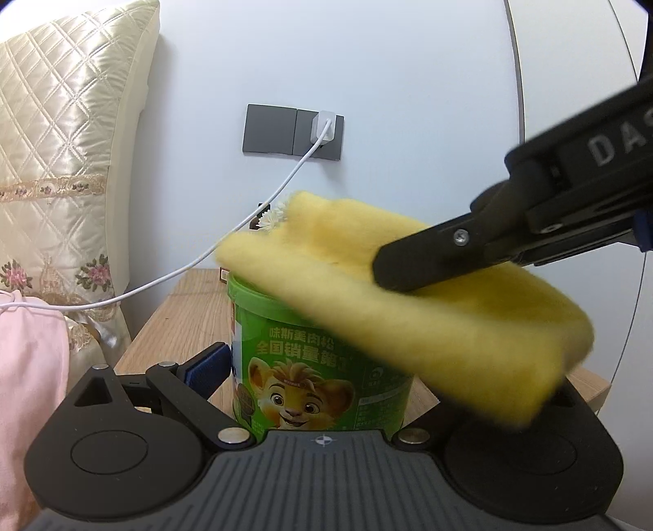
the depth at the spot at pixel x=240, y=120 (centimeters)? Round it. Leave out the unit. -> 45
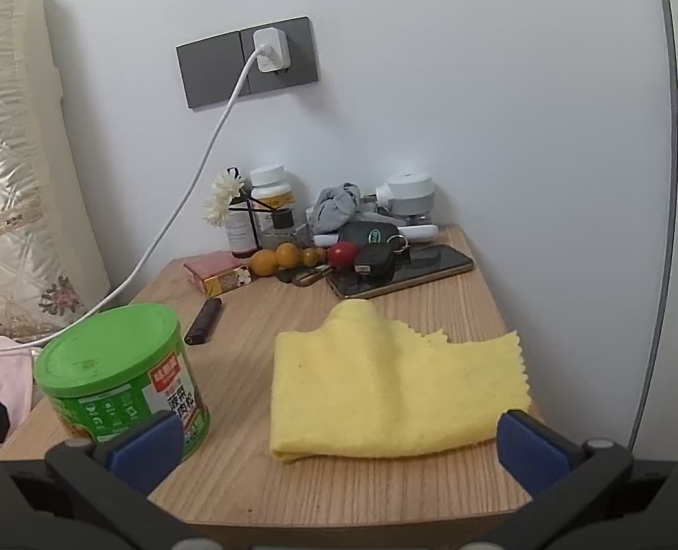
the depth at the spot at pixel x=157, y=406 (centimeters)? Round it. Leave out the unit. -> 26
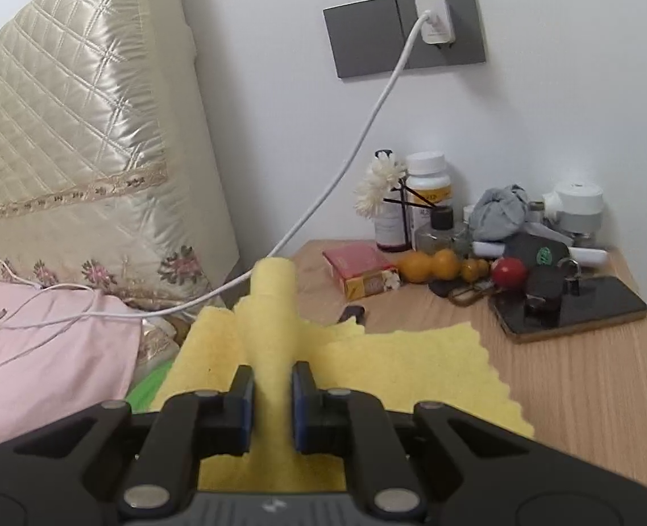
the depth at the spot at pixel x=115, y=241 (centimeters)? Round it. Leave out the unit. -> 51
